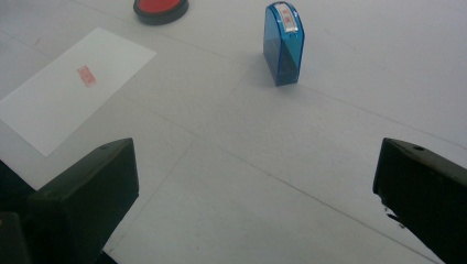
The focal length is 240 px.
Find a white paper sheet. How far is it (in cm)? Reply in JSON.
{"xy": [47, 107], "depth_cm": 24.2}
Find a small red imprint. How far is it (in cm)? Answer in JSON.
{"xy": [86, 75], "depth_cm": 26.0}
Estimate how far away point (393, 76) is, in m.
0.218
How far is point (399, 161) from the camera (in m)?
0.077
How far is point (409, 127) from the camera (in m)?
0.191
